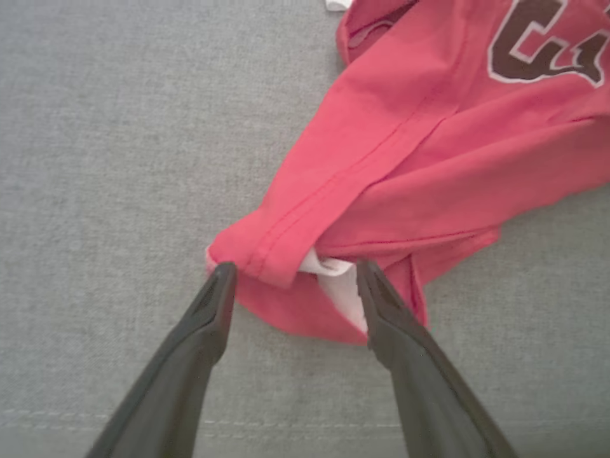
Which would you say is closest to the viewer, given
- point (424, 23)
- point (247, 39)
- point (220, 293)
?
point (220, 293)

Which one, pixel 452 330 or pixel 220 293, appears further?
pixel 452 330

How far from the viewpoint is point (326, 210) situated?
11.3 cm

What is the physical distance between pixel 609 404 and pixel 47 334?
0.913ft

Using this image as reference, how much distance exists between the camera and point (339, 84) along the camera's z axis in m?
0.155

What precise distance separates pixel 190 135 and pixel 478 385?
18.6 centimetres

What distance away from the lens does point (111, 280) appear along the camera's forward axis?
5.12 inches

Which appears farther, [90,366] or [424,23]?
[424,23]

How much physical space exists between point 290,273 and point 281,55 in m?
0.134

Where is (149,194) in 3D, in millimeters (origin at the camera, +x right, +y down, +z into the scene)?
(-71, -16, 141)

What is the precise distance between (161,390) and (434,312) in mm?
129

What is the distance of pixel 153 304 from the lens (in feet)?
0.429

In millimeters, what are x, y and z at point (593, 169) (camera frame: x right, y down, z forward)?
(134, -28, 144)

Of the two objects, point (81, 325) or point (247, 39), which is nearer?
point (81, 325)

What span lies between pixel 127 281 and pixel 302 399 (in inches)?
3.65

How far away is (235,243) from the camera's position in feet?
0.372

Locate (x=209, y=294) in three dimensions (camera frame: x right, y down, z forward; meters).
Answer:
(-0.027, 0.019, 0.088)

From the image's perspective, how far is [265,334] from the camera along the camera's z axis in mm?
135

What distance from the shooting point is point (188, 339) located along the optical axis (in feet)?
0.237

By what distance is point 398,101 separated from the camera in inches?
5.78

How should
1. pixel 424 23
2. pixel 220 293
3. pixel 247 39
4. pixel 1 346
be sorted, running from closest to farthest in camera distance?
pixel 220 293 → pixel 1 346 → pixel 424 23 → pixel 247 39

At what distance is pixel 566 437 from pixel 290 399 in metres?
0.145

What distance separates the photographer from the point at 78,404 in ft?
0.391
